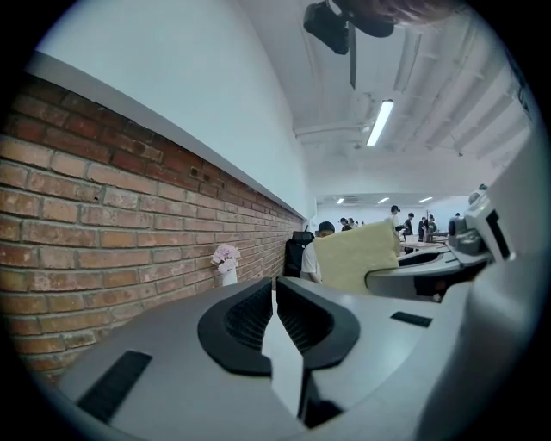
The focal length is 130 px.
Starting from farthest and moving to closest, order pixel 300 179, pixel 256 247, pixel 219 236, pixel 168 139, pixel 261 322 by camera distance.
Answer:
pixel 300 179
pixel 256 247
pixel 219 236
pixel 168 139
pixel 261 322

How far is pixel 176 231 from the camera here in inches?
16.54

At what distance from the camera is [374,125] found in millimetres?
1616

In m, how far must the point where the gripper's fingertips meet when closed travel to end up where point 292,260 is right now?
1.62

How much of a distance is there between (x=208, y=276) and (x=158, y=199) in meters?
0.41

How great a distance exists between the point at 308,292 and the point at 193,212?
55.8 cm

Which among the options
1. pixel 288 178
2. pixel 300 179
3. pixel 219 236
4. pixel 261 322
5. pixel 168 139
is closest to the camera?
pixel 261 322

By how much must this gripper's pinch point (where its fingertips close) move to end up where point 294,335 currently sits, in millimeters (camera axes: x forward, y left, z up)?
(-33, -7, -36)

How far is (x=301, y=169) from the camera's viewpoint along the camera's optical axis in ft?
7.97

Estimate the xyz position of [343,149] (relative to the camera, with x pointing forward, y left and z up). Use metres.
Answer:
(2.815, -1.724, 1.707)

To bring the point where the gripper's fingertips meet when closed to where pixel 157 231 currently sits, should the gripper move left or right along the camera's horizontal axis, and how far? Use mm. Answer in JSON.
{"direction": "left", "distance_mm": 404}

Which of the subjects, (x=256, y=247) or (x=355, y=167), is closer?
(x=256, y=247)

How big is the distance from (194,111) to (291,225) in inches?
77.82

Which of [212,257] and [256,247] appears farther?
[256,247]

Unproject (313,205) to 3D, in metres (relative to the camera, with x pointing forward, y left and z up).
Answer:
(3.652, -1.143, 0.346)

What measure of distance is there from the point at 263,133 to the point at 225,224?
0.67 metres

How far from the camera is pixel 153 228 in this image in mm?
339

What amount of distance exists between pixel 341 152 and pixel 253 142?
3.20m

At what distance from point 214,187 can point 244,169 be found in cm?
17.8

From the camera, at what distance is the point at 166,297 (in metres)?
0.35

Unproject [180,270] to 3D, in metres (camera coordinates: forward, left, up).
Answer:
(0.423, 0.369, -0.211)

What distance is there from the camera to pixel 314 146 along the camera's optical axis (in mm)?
2849

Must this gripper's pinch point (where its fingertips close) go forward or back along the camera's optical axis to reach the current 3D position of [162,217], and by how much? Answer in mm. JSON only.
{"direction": "forward", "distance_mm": 259}

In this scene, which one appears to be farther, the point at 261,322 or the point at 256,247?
the point at 256,247

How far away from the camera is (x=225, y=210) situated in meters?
0.69

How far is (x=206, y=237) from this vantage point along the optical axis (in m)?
0.56

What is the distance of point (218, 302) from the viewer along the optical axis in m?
0.07
